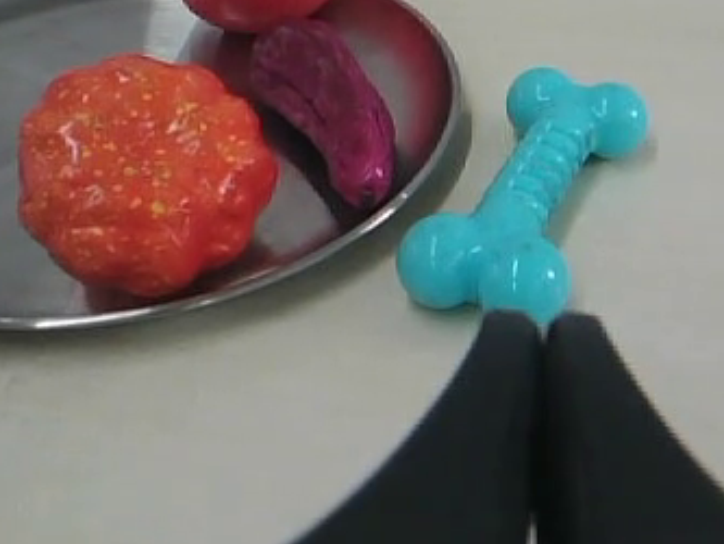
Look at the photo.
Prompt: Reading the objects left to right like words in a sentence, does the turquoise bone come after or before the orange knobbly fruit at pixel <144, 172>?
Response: after

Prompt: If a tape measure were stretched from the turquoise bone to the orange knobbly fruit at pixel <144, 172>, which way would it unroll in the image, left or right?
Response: left

